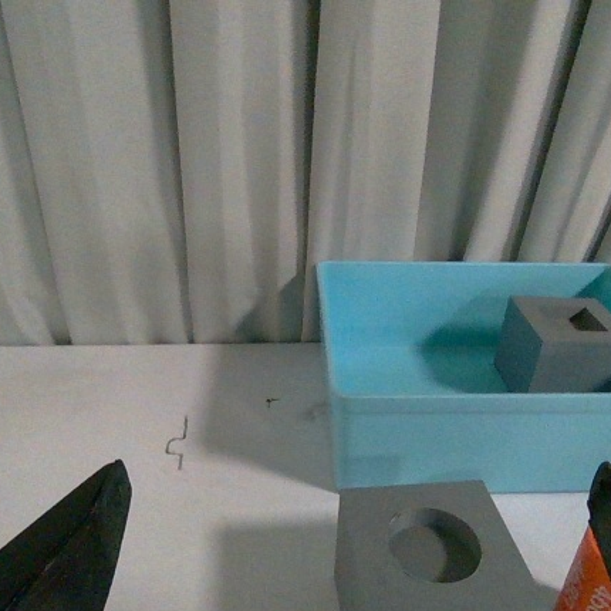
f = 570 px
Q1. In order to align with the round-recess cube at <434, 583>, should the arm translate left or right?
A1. right

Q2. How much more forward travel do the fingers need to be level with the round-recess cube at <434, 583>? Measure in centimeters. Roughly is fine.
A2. 11

